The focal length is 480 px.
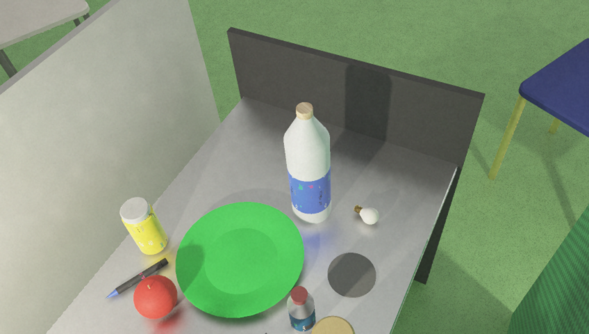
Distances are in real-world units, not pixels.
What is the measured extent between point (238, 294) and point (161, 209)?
0.30 m

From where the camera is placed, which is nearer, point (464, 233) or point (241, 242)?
point (241, 242)

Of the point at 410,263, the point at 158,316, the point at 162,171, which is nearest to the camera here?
the point at 158,316

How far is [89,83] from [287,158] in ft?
1.49

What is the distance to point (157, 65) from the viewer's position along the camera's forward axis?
1182 mm

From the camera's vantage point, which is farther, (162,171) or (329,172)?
(162,171)

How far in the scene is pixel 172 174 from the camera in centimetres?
139.2

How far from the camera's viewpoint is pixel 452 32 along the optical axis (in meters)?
2.49

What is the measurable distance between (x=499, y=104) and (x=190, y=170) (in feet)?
5.01

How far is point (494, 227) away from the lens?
174.0 cm

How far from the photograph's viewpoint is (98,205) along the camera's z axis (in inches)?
45.58

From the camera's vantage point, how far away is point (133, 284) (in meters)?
0.99

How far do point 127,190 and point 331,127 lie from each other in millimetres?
550

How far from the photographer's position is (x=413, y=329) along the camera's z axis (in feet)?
5.01

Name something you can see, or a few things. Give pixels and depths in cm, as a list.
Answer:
- jar (144, 225): 95.9 cm
- marker (138, 277): 99.5 cm
- bulb (367, 214): 102.9 cm
- bottle (301, 310): 83.7 cm

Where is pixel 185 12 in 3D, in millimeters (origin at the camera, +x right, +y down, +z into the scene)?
(-275, -389, 1214)

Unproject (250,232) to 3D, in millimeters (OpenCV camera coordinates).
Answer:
(-97, 144, 1057)

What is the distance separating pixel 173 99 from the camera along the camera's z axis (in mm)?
1282
